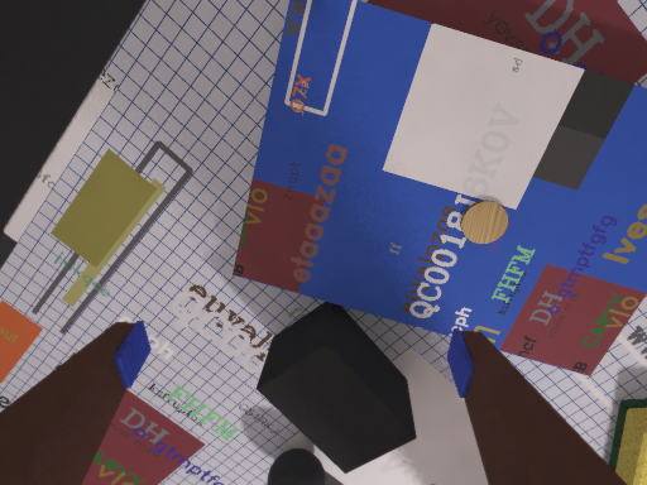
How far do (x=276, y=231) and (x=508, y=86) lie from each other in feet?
0.412

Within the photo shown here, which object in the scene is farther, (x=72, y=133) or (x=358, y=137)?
(x=72, y=133)

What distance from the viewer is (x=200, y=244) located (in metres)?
0.230

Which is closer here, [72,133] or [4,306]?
[72,133]

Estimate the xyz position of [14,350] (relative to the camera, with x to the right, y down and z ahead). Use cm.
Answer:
(-21.3, 7.4, 27.2)

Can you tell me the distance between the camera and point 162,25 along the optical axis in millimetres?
188

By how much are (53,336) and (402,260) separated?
0.236 meters

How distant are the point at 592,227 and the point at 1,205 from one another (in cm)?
116.6

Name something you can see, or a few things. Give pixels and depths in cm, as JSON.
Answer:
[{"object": "book", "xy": [434, 149], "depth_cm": 18.2}, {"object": "coin", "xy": [484, 221], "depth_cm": 19.1}, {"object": "ball", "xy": [296, 469], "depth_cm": 25.6}, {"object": "box", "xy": [338, 388], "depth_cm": 20.1}]

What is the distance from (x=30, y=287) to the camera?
9.88 inches

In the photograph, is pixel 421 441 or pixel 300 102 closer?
pixel 300 102

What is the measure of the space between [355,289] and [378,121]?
8.7 centimetres

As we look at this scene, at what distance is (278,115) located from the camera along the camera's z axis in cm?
18.2

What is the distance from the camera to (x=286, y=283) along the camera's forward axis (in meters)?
0.215

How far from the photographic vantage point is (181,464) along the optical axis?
11.84 inches

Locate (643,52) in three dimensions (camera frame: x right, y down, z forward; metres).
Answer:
(0.143, -0.085, 0.176)

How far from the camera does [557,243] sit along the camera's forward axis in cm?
19.4

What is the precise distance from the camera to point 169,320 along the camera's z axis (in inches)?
9.91
